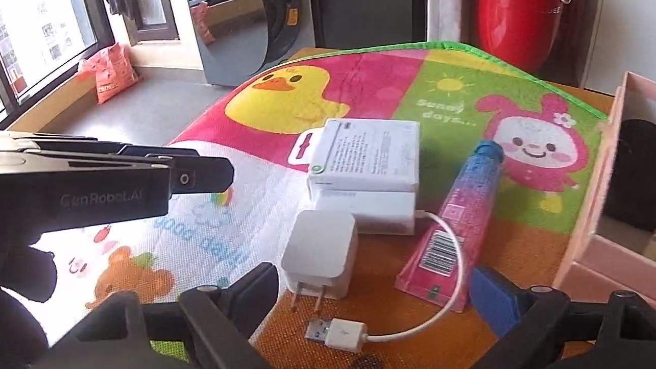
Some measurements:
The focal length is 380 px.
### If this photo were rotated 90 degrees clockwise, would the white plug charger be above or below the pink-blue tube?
above

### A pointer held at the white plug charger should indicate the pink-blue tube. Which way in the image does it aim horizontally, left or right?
right

